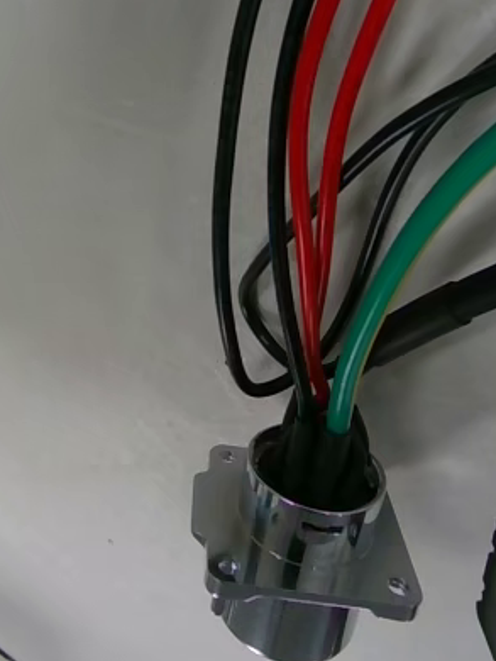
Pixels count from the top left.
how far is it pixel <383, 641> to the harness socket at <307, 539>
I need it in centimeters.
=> approx. 8.7 cm
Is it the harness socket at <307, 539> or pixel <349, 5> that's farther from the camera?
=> the harness socket at <307, 539>
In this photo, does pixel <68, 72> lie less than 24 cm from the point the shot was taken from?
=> yes
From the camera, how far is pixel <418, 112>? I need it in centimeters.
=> approx. 7.8 cm
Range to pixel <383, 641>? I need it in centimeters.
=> approx. 17.0 cm
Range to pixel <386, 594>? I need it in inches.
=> approx. 3.9 in
